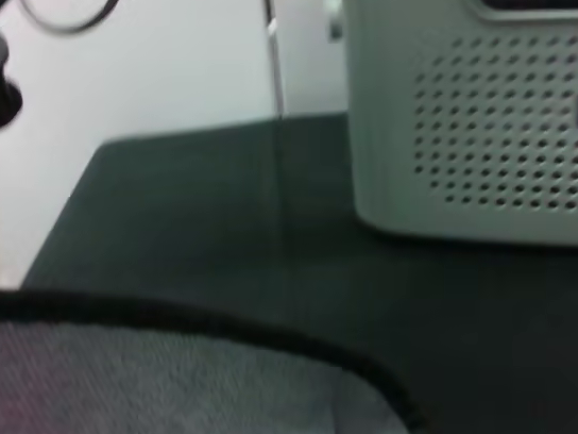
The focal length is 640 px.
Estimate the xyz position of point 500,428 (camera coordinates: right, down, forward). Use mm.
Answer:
(98, 97, 300)

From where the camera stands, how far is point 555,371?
332 millimetres

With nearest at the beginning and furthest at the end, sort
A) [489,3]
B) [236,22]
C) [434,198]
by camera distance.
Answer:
[489,3], [434,198], [236,22]

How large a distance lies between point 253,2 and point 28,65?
24.9 cm

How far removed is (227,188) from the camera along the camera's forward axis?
547 millimetres

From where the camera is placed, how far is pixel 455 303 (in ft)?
1.266

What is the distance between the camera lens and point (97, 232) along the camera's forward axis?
49.0 centimetres

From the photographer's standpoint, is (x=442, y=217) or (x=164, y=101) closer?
(x=442, y=217)

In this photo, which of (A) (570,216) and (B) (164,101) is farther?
(B) (164,101)

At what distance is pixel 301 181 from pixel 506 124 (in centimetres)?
20.3

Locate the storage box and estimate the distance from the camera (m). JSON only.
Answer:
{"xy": [487, 119], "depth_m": 0.386}

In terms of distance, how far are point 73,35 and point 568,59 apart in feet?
1.639

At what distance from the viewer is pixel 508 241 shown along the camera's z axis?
0.427 m

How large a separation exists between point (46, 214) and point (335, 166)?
1.228ft

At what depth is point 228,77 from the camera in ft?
2.241

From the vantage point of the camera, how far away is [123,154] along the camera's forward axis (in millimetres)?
629

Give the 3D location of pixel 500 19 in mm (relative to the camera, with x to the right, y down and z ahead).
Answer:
(115, -107, 354)

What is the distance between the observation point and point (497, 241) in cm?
42.9
